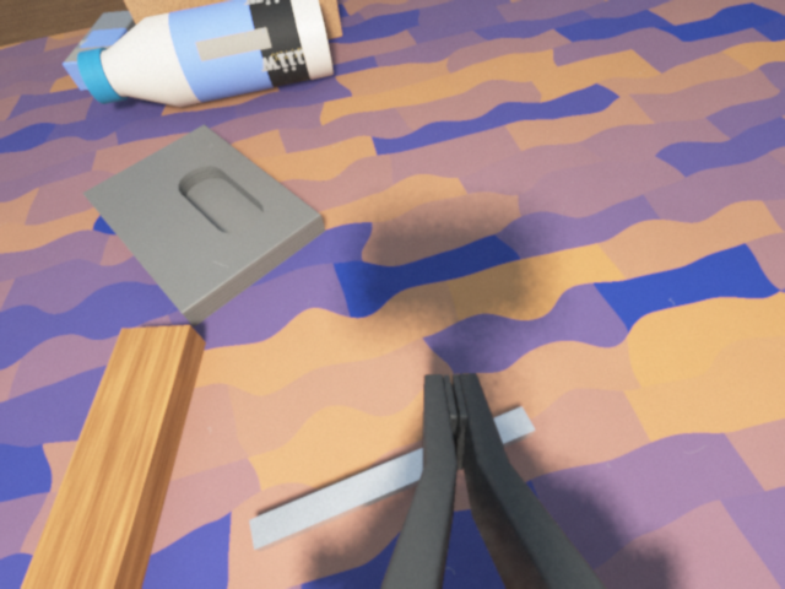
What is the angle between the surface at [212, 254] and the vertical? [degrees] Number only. 90
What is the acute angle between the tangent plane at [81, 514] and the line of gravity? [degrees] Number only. 90
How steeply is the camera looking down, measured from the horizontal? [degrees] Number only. 55
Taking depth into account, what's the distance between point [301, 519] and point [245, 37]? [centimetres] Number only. 26
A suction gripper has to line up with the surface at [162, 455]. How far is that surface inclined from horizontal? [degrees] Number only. 90
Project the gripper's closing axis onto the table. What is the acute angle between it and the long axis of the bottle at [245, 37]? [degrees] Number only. 11
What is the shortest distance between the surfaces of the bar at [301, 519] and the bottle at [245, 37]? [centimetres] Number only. 23
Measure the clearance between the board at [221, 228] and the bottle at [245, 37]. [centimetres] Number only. 3
